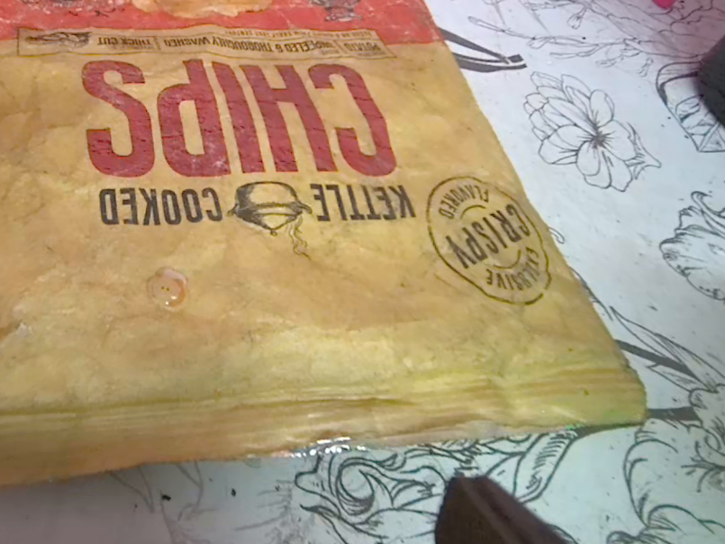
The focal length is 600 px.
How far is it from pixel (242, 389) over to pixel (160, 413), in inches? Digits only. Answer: 0.9
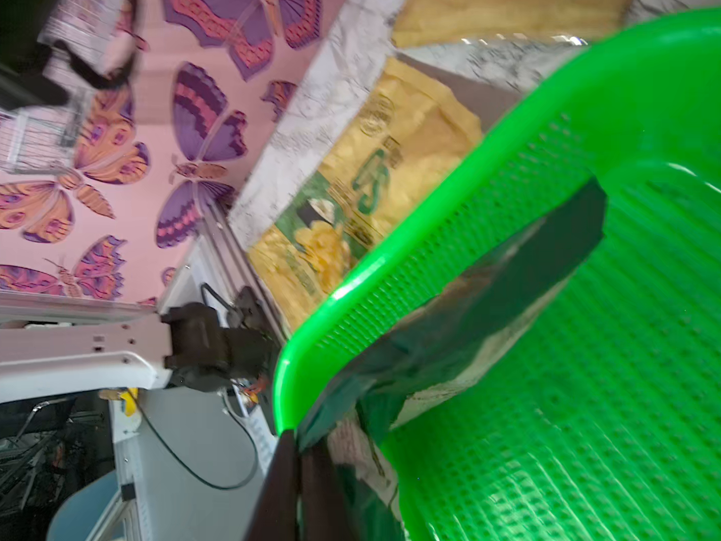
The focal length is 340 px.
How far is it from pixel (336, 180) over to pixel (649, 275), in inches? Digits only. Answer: 11.5
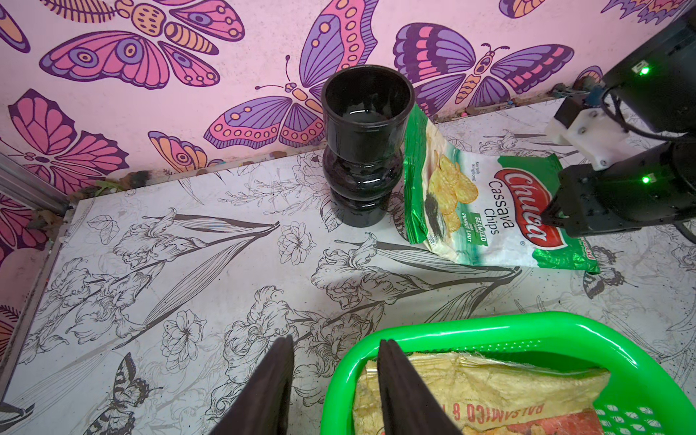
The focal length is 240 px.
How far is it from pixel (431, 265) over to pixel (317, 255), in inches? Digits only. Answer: 6.3
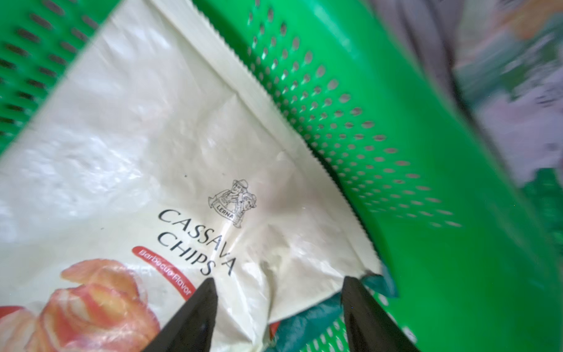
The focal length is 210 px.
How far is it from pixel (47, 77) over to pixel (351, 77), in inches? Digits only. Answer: 5.1
